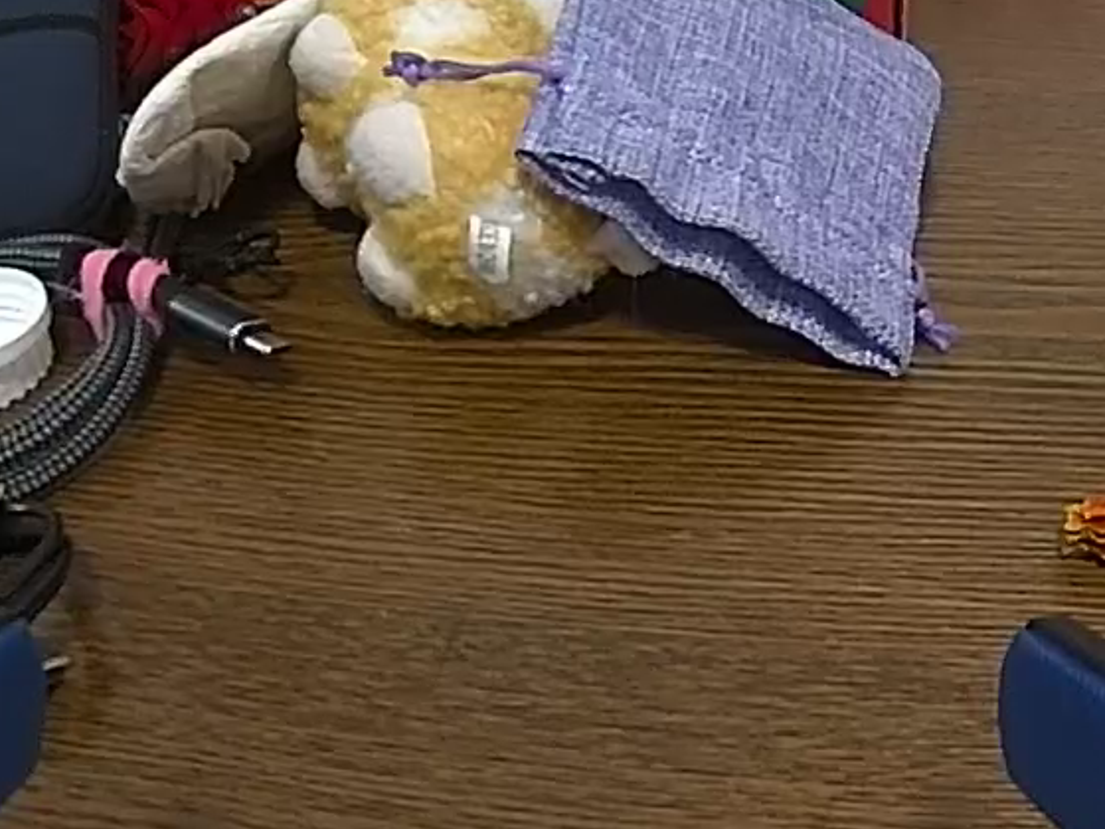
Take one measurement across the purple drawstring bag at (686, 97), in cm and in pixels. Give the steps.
Physical size ≈ 9.3 cm
Opposite edges: (558, 27), (917, 224)
Apparent size = √((917 − 558)² + (224 − 27)²) = 409 px
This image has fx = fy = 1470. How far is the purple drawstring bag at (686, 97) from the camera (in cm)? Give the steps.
Distance from the camera = focal length × physical size / apparent size = 1470 × 9.3 / 409 = 33.4 cm
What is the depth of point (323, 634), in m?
0.24
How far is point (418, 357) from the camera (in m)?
0.32
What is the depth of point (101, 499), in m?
0.28
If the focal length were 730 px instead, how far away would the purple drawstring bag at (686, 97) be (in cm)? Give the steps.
Distance from the camera = focal length × physical size / apparent size = 730 × 9.3 / 409 = 16.6 cm
